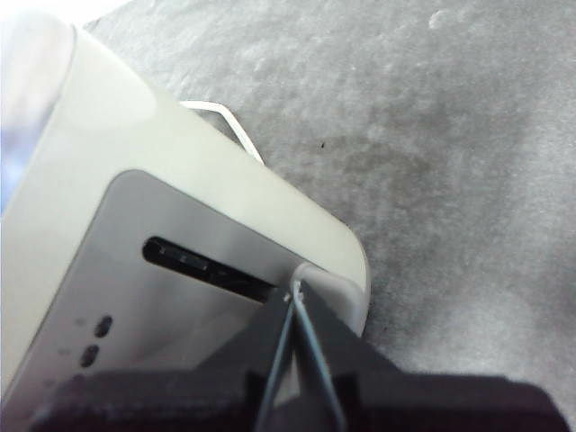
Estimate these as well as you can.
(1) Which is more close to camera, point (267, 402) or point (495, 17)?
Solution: The closer one is point (267, 402).
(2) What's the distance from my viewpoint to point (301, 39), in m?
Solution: Looks like 0.337 meters.
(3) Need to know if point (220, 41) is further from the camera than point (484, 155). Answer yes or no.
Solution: Yes.
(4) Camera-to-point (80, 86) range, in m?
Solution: 0.095 meters.
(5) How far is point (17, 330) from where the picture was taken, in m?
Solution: 0.086 meters, roughly.
